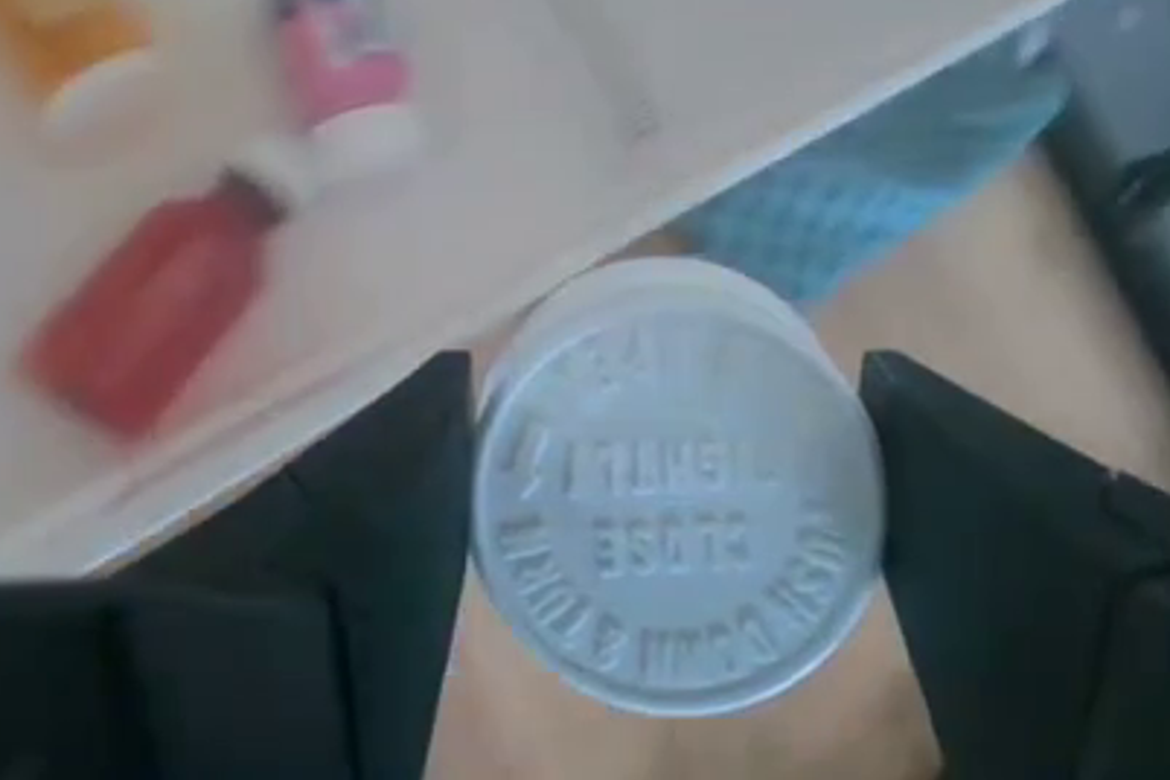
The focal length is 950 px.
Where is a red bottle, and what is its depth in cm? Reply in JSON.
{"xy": [123, 347], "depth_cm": 29.1}
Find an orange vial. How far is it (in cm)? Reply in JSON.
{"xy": [71, 33], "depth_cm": 30.4}
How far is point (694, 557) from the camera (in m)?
0.090
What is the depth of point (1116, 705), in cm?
5.1
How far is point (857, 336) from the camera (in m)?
0.426
